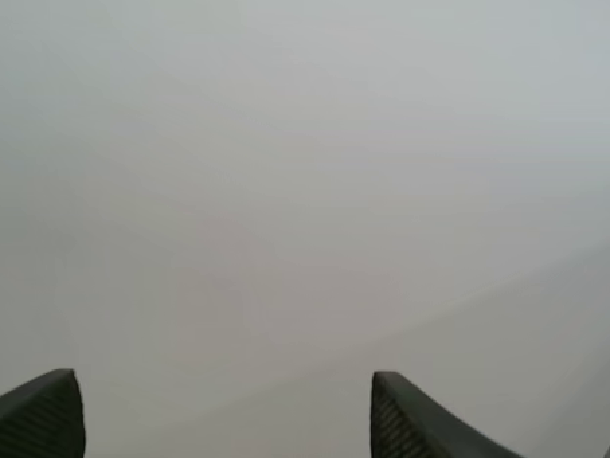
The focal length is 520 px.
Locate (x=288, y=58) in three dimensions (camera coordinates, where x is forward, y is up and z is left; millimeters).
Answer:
(323, 104, 11)

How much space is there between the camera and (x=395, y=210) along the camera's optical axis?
355mm

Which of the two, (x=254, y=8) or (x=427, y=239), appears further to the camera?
(x=427, y=239)

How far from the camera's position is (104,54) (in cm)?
30.9

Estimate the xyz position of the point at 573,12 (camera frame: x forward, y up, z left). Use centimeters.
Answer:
(33.6, 13.5, -16.8)

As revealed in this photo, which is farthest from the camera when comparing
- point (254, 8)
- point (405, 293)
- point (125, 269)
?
point (405, 293)

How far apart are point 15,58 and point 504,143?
310 millimetres

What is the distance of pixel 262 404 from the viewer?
0.386 meters

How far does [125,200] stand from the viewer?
0.332 meters

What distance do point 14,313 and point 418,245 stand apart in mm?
279

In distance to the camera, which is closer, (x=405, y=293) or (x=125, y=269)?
(x=125, y=269)

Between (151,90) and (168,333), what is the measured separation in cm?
16.3

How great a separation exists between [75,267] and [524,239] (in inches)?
12.23

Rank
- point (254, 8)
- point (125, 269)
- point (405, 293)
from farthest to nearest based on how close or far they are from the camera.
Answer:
point (405, 293), point (125, 269), point (254, 8)

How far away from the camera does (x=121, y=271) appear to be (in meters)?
0.343

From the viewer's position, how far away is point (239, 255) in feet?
1.152

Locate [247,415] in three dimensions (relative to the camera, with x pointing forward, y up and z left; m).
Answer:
(0.387, -0.142, 0.043)

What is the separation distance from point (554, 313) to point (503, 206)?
101 millimetres

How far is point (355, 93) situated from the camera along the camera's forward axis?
0.333m

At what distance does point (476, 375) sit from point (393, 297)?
0.334 ft

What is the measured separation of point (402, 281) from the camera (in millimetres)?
371

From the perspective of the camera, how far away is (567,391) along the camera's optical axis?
424 millimetres

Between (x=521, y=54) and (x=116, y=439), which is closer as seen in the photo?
(x=521, y=54)
